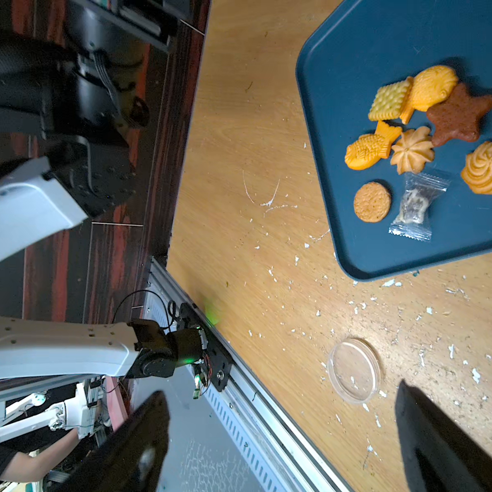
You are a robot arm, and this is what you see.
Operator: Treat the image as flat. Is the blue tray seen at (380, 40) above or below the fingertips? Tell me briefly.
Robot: In the image, the blue tray seen at (380, 40) is above the fingertips.
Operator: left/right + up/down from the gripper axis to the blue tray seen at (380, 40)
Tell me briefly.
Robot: Move 11.0 centimeters to the right and 14.1 centimeters up.
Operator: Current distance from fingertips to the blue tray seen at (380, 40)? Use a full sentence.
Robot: The blue tray seen at (380, 40) sits 35.9 centimeters from the gripper's fingertips.
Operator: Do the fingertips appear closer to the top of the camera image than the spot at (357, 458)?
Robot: Yes.
